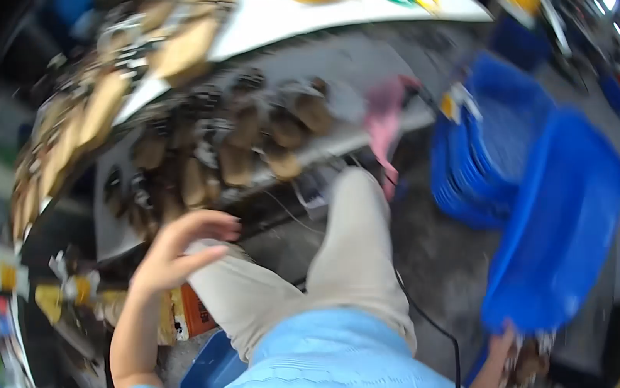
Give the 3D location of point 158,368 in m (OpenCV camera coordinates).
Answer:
(-0.860, 0.925, 0.838)

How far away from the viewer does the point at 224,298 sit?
0.518m

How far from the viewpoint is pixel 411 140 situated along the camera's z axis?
3.232 ft

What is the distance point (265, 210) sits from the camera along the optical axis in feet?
3.299

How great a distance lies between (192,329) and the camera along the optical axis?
0.667 metres

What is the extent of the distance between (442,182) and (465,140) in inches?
9.14

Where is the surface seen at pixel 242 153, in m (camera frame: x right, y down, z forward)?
(-0.172, -0.104, 0.587)

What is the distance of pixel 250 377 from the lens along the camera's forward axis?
0.649ft

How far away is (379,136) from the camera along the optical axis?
23.16 inches

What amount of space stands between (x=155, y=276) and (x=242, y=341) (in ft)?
1.105

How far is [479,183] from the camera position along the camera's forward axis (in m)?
0.591

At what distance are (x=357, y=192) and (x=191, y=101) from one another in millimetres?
578

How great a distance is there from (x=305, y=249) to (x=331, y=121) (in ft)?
2.123

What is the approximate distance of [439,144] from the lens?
78.3 centimetres

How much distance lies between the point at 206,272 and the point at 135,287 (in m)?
0.331

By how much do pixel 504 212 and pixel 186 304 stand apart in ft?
3.603

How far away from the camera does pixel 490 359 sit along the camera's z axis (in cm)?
32.9

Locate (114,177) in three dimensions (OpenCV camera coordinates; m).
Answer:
(-0.742, -0.083, 0.677)
